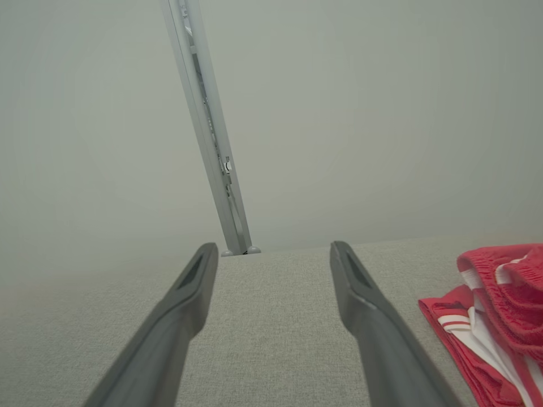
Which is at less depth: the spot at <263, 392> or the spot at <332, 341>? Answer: the spot at <263, 392>
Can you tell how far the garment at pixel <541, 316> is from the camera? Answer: 0.189 metres
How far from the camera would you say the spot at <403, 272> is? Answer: 0.345 metres
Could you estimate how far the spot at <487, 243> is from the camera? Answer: 0.375 metres
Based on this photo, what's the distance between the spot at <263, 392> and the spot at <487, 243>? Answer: 0.351 metres
